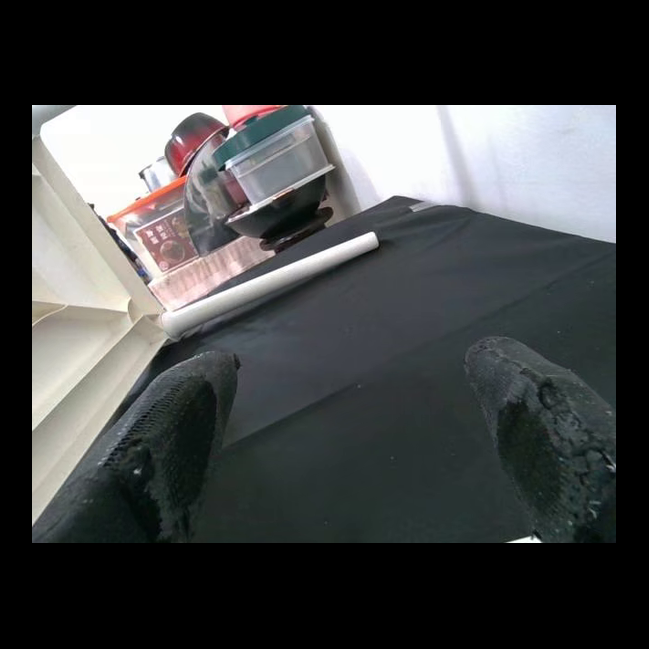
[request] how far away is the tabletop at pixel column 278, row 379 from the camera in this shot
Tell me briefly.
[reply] About 16 inches from the camera.
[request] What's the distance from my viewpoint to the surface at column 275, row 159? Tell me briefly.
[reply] I'd say 43 inches.
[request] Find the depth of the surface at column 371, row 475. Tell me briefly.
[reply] Roughly 10 inches.
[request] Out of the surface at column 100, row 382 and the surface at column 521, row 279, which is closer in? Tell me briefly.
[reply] The surface at column 521, row 279 is closest.
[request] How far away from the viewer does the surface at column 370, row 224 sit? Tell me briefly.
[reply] Close to 29 inches.
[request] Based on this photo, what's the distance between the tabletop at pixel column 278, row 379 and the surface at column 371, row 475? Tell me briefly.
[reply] Looks like 7 inches.
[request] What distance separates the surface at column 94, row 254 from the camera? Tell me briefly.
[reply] Looks like 22 inches.
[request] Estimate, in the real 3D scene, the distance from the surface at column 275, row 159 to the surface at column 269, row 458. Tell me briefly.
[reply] Around 39 inches.
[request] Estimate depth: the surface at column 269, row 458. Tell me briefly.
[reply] The camera is 12 inches from the surface at column 269, row 458.
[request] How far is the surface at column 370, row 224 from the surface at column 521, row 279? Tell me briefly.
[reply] About 16 inches apart.
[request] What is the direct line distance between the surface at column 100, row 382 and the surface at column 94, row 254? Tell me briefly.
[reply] approx 9 inches
